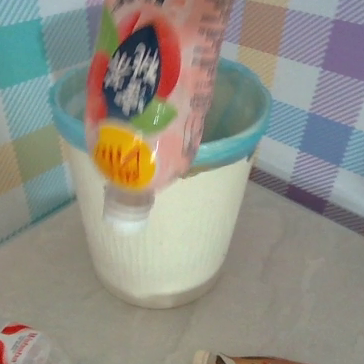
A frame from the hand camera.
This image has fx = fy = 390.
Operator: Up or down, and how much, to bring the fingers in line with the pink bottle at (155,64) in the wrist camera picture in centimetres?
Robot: 3.7 centimeters up
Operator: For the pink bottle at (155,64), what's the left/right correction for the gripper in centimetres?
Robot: 0.7 centimeters left
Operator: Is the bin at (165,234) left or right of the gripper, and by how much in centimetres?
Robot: 0.3 centimeters left
